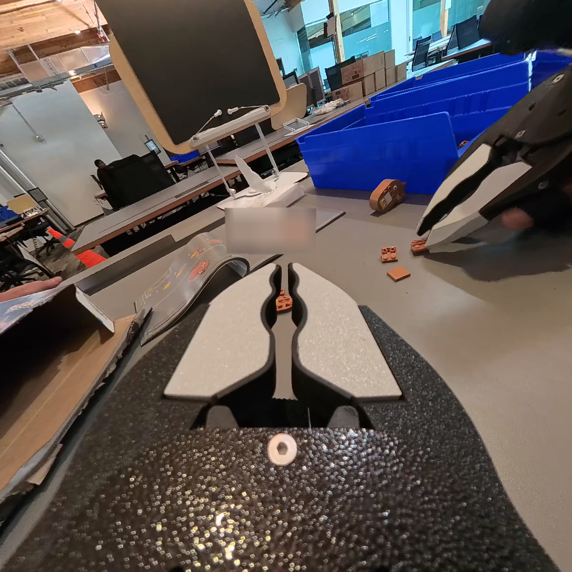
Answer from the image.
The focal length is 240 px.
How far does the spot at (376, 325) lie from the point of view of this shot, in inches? around 3.4in
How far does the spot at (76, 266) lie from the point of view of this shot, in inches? around 147.8in
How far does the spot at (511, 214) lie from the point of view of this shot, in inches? around 7.6in
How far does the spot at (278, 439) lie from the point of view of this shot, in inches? around 2.0in
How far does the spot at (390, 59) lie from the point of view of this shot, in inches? around 90.1in
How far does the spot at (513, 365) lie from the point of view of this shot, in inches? around 6.0in
